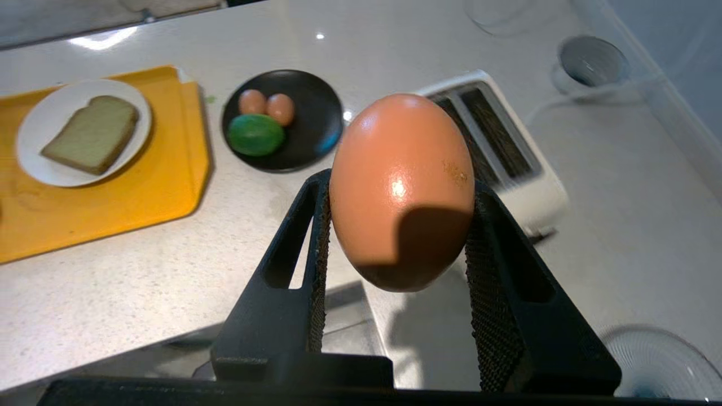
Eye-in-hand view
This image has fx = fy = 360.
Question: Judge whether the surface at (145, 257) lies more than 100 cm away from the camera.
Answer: nope

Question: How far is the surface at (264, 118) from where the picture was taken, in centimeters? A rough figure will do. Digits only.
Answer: 55

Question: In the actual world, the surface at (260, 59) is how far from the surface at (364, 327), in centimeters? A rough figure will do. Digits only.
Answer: 51

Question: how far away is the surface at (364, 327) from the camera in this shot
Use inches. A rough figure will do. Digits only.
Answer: 19

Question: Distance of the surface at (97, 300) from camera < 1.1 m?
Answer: yep

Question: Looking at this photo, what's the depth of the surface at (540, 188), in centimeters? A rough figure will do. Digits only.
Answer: 41

